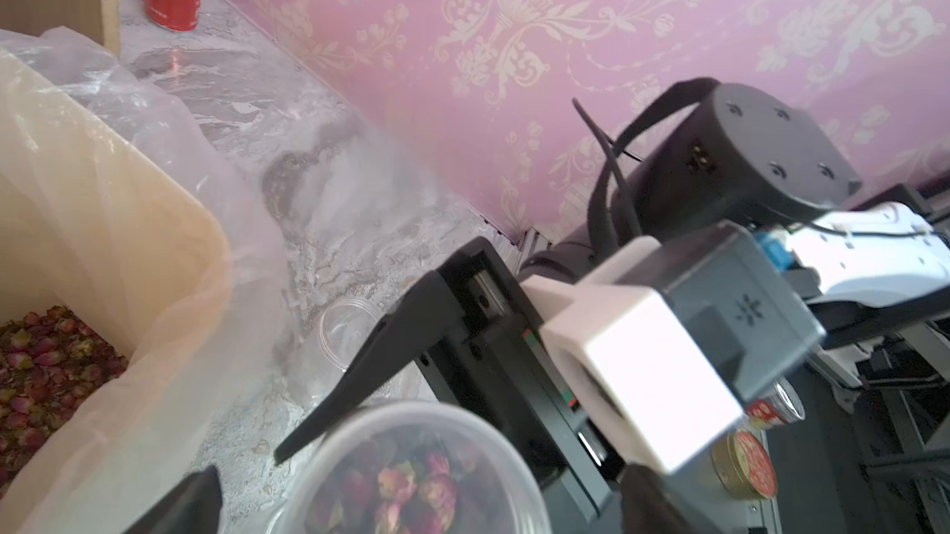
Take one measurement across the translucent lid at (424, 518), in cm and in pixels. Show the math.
Actual size ≈ 5.2 cm
Edges: (280, 518), (548, 518)
Size in the image = 548 − 280 = 268 px
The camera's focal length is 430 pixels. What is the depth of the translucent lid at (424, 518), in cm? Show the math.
Depth = focal length × actual size / size in the image = 430 × 5.2 / 268 = 8.3 cm
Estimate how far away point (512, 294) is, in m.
0.17
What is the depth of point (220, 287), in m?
0.19
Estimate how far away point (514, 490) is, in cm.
8.7
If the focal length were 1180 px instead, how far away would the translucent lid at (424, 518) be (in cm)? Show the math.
Depth = focal length × actual size / size in the image = 1180 × 5.2 / 268 = 22.9 cm
